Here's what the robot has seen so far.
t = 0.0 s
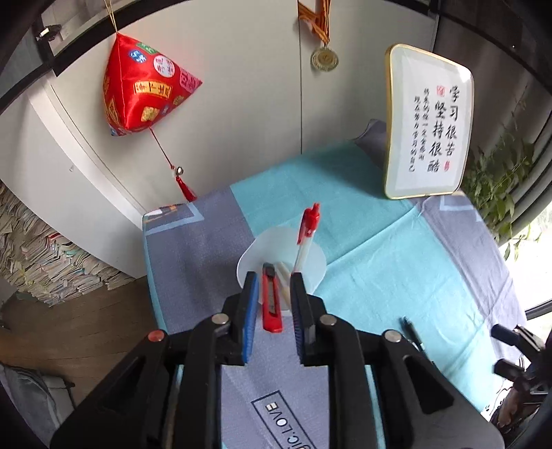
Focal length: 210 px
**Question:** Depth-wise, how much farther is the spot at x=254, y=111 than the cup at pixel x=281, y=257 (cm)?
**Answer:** 27.9

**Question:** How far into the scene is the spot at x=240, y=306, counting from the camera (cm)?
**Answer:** 8.7

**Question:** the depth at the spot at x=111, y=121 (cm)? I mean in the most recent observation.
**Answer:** 23.5

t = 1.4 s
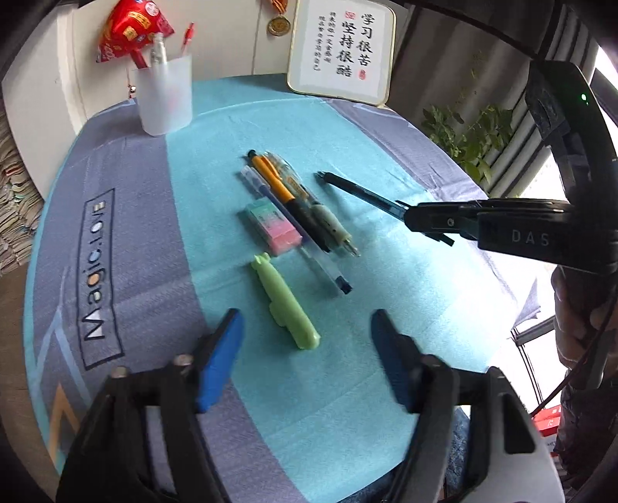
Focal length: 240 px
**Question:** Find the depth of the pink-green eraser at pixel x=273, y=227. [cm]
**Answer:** 16.3

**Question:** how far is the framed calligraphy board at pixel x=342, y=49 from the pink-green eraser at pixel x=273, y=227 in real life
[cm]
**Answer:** 37.9

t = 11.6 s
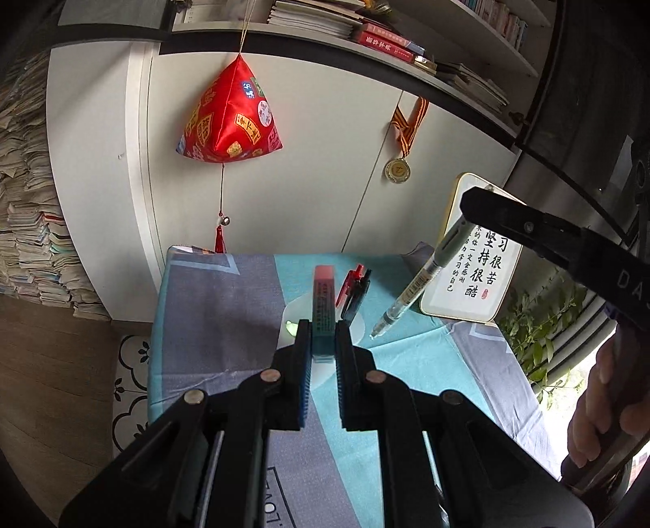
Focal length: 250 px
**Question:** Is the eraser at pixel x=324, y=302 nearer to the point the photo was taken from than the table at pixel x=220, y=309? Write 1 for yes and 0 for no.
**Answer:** 1

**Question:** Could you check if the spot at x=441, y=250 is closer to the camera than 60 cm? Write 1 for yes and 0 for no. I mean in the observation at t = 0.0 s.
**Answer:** 1

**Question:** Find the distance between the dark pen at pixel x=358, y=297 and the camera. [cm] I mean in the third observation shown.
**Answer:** 22.1

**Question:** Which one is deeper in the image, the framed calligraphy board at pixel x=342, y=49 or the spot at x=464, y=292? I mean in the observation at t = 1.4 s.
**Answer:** framed calligraphy board at pixel x=342, y=49

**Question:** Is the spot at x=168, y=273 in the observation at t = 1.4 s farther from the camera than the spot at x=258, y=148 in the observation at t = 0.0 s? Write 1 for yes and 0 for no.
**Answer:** 0

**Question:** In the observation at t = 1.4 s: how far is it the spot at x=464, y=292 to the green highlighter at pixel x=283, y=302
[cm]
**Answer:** 16.0

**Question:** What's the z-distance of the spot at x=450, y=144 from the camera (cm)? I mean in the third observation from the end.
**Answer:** 24.5

